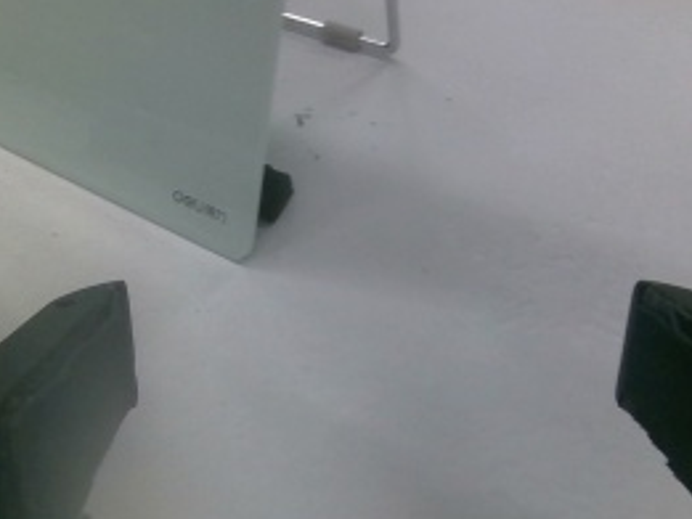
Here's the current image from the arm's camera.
Q1. How far is the spot at (9, 205) from the spot at (197, 96), in cm? No need to be exact.
A1. 9 cm

Q2. How far is the spot at (367, 374) from the spot at (38, 176), in cm? No need to be exact.
A2. 15 cm

Q3. How far is the spot at (375, 252) from the spot at (192, 300), in cm? No need to be exact.
A3. 6 cm

Q4. Estimate the distance from the camera to the spot at (367, 374). Use cm. No need to be exact.
A4. 16 cm

